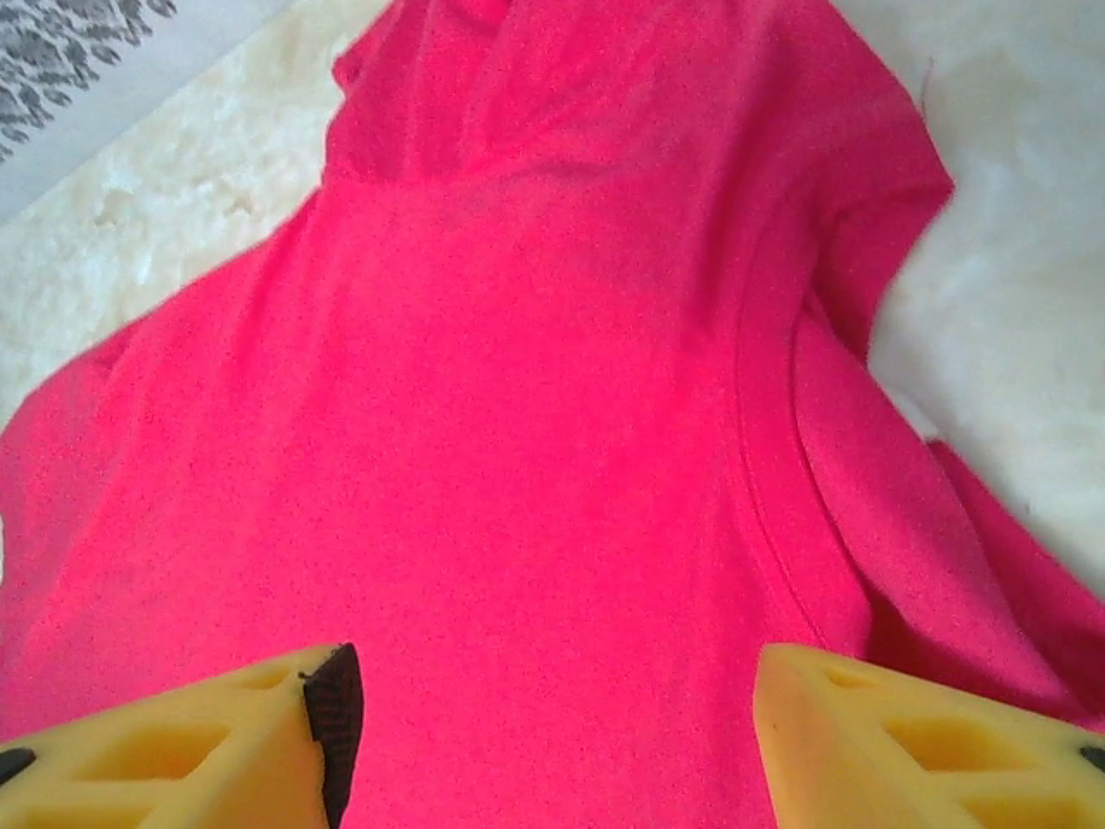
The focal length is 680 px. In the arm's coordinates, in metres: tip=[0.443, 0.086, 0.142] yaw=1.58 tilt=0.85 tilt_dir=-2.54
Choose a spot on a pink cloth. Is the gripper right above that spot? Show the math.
Pink cloth: pixel (530, 423)
Where the gripper would land: (782, 622)
Offset right in the image ≈ -0.085 m
Offset up in the image ≈ 0.068 m
Image right, in the arm's axes = (cos(yaw), sin(yaw)) = (cos(1.58), sin(1.58)) = (-0.009, 1.000)
Image up, in the arm's axes = (-sin(yaw), cos(yaw)) = (-1.000, -0.009)
Move = offset right × image right + offset up × image up = -0.085 × (-0.009, 1.000) + 0.068 × (-1.000, -0.009) = (-0.067, -0.086) m
Target = tip + move = (0.443, 0.086) + (-0.067, -0.086) = (0.376, 0.000) m
Length of the move = √((-0.067)² + (-0.086)²) = 0.109 m
Lined up (within 0.02 m)? 0.109 ≥ 0.02, so no
